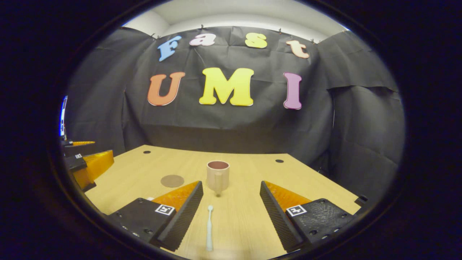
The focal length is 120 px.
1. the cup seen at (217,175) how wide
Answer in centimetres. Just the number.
6.9
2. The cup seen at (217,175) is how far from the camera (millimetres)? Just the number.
294
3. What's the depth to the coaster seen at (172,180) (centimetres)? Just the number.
34.9
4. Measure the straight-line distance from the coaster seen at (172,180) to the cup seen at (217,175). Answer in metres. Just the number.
0.200
